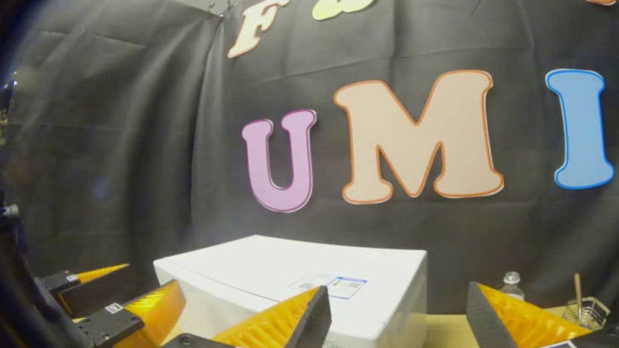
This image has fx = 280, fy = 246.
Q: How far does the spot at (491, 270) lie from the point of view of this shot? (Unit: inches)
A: Around 17.4 in.
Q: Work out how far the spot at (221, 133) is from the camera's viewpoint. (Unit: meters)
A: It's roughly 0.951 m from the lens.
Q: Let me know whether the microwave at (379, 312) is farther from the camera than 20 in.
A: No
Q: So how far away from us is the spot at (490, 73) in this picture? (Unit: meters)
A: Maybe 0.437 m.
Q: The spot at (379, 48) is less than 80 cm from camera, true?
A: Yes
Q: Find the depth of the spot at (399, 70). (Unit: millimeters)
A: Its depth is about 562 mm.
